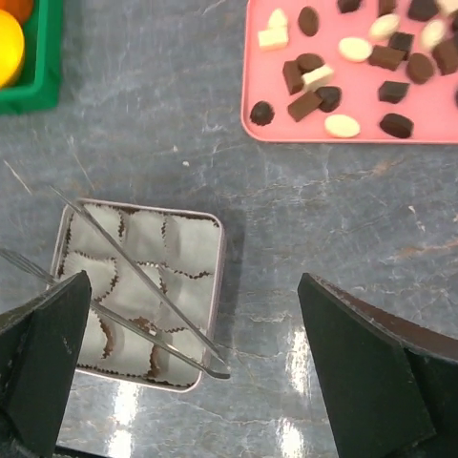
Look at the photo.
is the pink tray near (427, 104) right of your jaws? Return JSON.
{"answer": true}
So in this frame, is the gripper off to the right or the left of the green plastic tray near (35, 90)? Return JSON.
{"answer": "right"}
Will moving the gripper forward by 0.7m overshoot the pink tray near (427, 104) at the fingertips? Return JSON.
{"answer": true}
